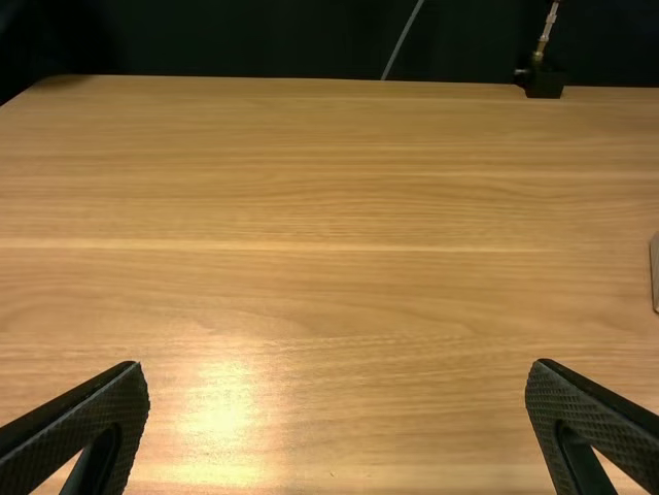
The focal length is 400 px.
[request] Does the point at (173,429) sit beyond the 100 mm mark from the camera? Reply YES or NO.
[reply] YES
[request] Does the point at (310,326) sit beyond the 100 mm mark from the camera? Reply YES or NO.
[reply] YES
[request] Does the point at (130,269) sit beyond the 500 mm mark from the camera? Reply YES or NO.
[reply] NO
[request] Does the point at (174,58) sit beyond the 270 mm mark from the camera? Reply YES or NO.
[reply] YES
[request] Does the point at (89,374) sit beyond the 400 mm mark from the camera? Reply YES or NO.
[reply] NO
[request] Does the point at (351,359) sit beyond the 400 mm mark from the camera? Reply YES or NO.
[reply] NO
